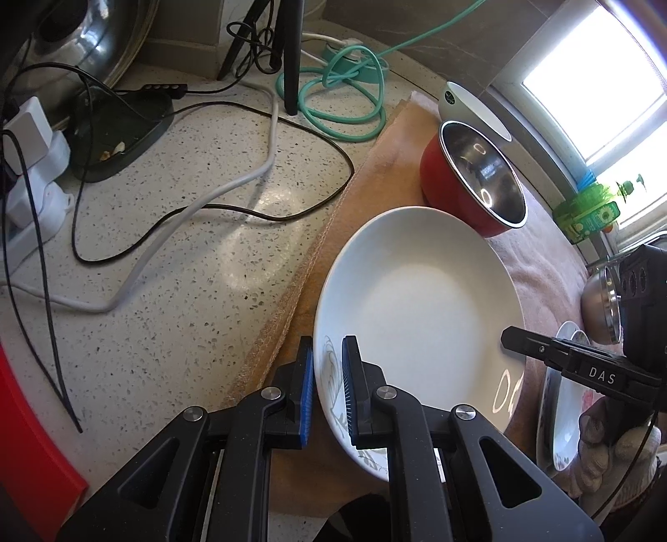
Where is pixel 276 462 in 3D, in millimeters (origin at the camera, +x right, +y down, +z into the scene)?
(-31, 109, 120)

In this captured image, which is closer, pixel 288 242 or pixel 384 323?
pixel 384 323

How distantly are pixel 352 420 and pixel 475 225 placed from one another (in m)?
0.168

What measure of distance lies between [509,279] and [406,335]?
107 mm

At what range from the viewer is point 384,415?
0.072 meters

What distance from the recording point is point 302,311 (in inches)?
5.70

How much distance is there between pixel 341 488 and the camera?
4.92 inches

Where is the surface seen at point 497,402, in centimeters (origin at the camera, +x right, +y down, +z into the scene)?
(13.4, 10.0, 15.3)

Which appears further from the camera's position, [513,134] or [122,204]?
[513,134]

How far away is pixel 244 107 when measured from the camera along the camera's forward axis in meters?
0.225

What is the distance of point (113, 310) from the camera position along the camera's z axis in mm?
134

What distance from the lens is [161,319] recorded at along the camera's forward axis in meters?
0.146

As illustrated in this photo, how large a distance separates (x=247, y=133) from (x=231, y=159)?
0.041m

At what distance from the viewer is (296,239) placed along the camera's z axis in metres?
0.196

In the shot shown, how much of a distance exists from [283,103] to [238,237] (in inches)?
7.17

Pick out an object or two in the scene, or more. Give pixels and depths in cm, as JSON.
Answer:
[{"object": "white plate", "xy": [417, 308], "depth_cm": 16.7}, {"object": "tan mat", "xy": [375, 166], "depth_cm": 19.8}]

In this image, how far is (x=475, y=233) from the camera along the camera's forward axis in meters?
0.172

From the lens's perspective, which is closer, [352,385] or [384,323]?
[352,385]
